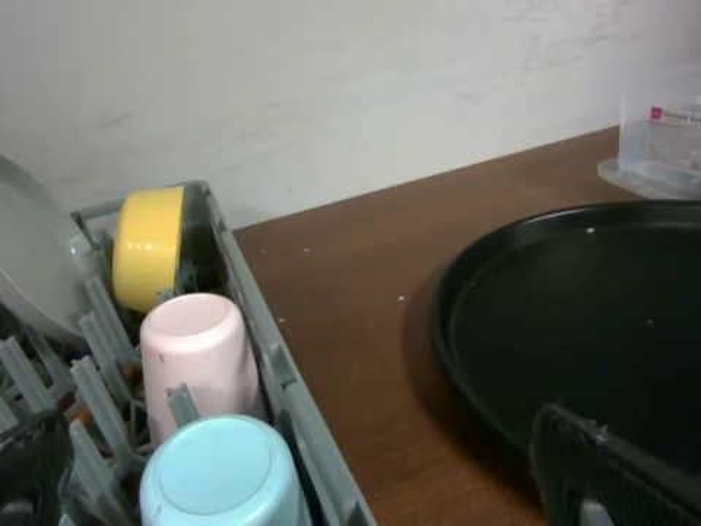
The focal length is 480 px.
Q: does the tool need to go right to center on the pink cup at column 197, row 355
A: Nope
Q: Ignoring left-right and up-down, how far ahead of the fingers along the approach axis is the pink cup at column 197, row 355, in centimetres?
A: Around 13.1 centimetres to go.
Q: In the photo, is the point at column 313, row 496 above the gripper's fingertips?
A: Nope.
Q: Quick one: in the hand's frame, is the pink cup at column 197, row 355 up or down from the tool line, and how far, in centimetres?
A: You'd move 8.0 centimetres down.
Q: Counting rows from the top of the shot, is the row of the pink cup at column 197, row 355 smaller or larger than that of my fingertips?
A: The row number is smaller for the pink cup at column 197, row 355.
